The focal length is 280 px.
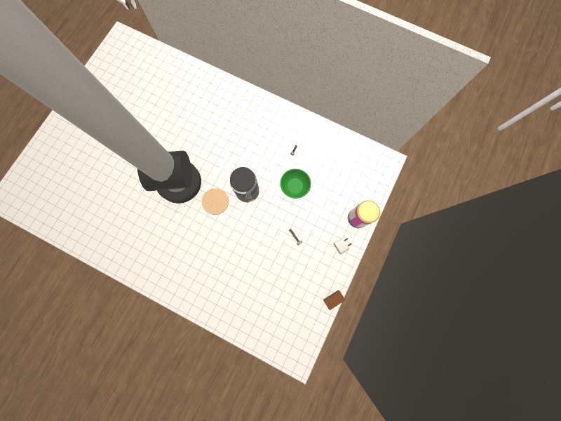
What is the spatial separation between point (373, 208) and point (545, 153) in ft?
5.505

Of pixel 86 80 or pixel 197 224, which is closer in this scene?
pixel 86 80

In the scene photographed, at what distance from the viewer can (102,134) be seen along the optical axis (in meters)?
0.508

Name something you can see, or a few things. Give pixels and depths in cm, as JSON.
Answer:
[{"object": "bowl", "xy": [295, 183], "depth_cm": 94.0}, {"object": "can", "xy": [364, 214], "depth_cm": 80.2}, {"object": "plug", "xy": [341, 245], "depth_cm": 88.4}, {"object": "jar", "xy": [245, 184], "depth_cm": 80.0}]

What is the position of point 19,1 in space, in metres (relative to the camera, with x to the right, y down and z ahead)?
(-0.292, -0.234, 0.319)

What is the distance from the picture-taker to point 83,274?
1.577 m

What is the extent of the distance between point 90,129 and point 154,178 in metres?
0.283

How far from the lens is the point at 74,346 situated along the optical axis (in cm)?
150.7

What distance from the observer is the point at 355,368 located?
1.309 meters

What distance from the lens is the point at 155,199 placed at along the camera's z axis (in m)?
0.930

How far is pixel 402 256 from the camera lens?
1.405 meters

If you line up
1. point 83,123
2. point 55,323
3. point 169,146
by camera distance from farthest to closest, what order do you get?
point 55,323 → point 169,146 → point 83,123

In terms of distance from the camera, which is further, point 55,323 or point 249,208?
point 55,323

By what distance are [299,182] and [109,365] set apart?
142.7 centimetres

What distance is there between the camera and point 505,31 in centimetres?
189.7

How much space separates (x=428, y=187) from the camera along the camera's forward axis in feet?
5.537

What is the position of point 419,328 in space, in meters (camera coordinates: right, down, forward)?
(0.475, 0.401, 0.971)

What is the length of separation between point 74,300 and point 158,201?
108.7cm
